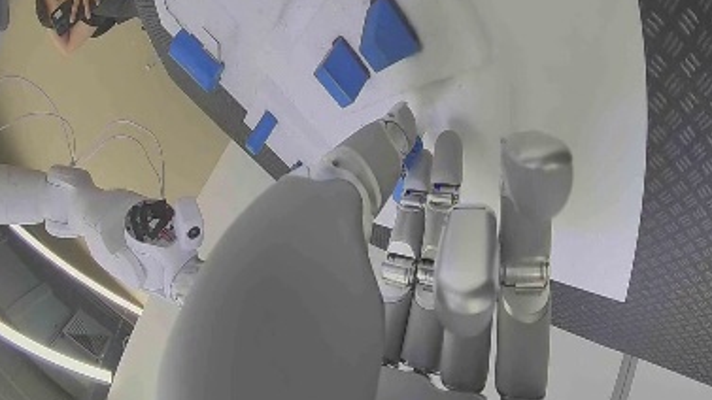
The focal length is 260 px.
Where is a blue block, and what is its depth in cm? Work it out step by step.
Position in the image: (389, 36)
Endpoints: (370, 6), (397, 60)
Size in pixels = sqrt((397 - 370)^2 + (60 - 6)^2) = 60 px
Physical size ≈ 1.9 cm
Depth = focal length * physical size / size in pixels = 260 * 1.9 / 60 = 8.2 cm
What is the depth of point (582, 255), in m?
0.126
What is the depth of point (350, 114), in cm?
17.6
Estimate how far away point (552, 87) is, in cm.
7.3
